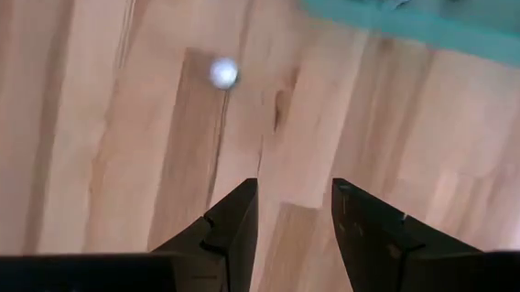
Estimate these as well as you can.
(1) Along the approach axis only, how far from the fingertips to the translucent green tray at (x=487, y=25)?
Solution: 5.7 inches.
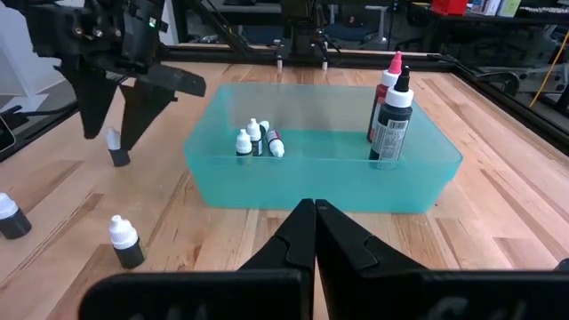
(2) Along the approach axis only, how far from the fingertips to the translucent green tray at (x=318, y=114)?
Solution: 12.3 inches.
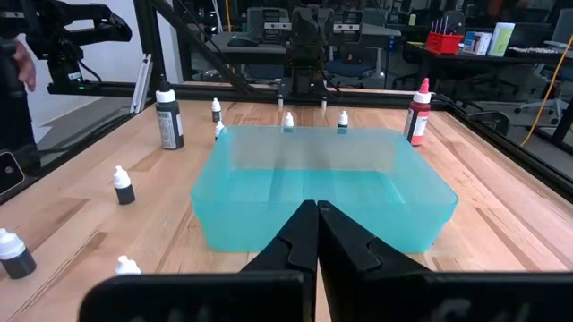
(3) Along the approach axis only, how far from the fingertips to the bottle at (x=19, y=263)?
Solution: 4.3 inches.
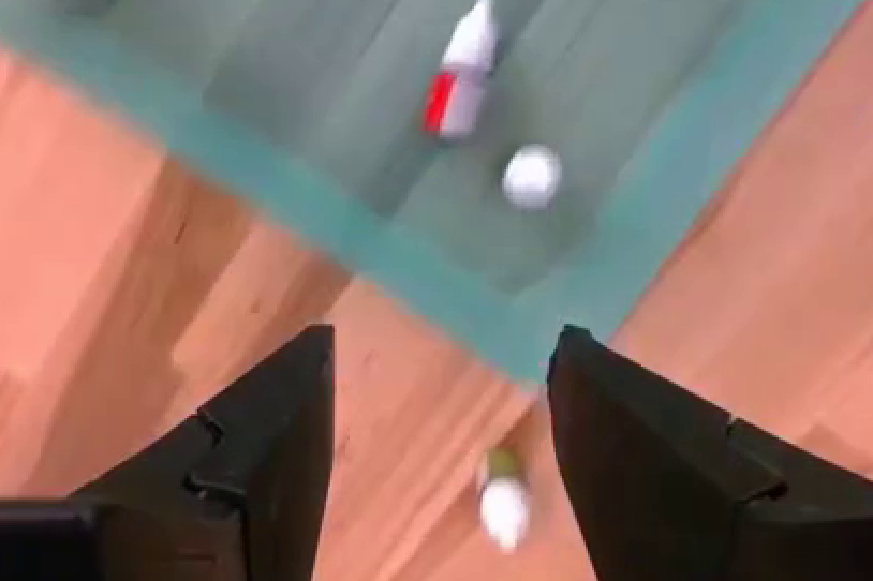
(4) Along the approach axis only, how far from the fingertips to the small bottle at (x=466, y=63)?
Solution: 5.8 inches.
